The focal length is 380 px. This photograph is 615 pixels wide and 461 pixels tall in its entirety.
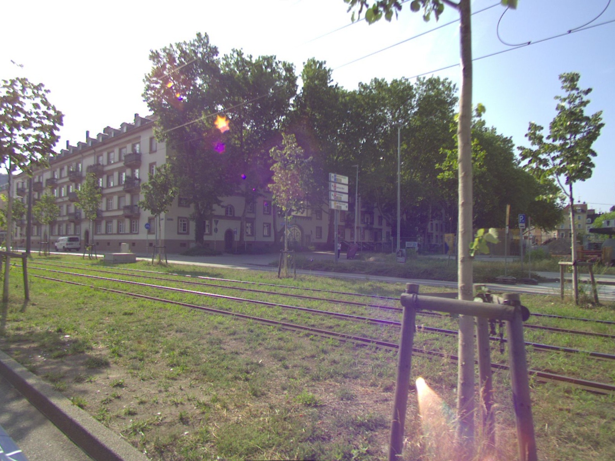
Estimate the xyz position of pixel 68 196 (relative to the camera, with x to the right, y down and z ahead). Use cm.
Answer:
(-3945, -539, 6100)

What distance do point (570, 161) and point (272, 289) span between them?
9007mm

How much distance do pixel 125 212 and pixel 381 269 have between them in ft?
128

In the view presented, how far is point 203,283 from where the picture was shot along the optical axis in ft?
42.8

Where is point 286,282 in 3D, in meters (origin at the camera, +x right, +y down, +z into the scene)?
(-0.75, 1.80, 13.60)

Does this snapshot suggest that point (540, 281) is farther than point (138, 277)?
Yes

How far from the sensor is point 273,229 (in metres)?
56.5

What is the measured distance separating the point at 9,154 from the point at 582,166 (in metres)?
13.3

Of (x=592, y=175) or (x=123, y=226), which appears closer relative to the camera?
(x=592, y=175)

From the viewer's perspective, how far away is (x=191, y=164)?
3904 centimetres

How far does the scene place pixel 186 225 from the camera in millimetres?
45060

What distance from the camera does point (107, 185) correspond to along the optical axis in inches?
2058

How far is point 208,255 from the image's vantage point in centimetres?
3828

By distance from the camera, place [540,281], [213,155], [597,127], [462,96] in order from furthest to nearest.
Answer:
1. [213,155]
2. [540,281]
3. [597,127]
4. [462,96]

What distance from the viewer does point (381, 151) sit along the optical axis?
52.9m

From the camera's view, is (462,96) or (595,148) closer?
(462,96)

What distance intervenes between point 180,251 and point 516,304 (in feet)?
131

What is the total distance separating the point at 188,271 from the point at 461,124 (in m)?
17.8

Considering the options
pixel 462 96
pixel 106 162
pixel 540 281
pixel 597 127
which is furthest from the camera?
pixel 106 162

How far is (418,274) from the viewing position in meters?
19.8

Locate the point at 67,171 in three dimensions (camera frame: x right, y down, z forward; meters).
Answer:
(-40.05, -9.52, 61.78)

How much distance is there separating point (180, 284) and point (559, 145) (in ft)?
38.7

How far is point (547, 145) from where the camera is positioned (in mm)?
10200
